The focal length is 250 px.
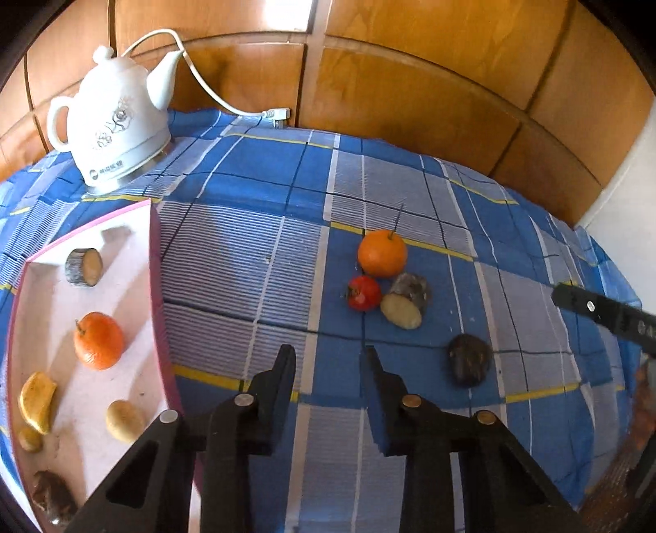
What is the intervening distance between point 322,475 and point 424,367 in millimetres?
109

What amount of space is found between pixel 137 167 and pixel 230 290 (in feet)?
0.768

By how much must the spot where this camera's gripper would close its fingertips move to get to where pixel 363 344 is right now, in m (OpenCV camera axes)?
(0.027, 0.008, 0.049)

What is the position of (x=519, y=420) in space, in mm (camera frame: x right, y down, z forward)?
(179, 124, 156)

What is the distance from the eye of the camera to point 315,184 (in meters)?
0.265

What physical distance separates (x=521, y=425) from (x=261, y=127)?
50.4 centimetres

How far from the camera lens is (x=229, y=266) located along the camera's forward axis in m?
0.193

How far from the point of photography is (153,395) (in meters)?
0.125

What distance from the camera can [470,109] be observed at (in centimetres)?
29.7

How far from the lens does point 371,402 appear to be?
8.5 centimetres

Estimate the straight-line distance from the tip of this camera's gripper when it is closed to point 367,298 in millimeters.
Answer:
63

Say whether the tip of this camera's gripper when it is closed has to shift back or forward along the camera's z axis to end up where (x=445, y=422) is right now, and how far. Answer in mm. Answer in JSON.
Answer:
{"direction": "back", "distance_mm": 66}

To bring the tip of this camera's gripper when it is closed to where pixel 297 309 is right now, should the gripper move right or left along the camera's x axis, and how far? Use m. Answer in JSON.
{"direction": "left", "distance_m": 0.021}

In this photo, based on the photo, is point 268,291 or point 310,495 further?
point 268,291

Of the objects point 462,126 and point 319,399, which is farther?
point 462,126

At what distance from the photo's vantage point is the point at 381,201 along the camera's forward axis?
272 millimetres

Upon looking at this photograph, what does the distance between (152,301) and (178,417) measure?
9.8cm

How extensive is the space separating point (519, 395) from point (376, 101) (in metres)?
0.441

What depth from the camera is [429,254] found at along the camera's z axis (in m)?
0.242

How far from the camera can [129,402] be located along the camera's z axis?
0.117 meters

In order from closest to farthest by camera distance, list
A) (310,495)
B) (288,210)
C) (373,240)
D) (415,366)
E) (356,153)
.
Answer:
(310,495), (415,366), (373,240), (288,210), (356,153)

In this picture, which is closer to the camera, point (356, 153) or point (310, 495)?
point (310, 495)

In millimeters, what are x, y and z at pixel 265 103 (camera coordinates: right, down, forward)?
(-100, -303, 330)

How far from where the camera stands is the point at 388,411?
0.239ft

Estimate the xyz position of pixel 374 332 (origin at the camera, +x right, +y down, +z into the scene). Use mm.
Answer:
(37, 35, 186)

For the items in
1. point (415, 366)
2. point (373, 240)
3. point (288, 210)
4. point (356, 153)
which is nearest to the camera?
point (415, 366)

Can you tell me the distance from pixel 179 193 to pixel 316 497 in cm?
29.5
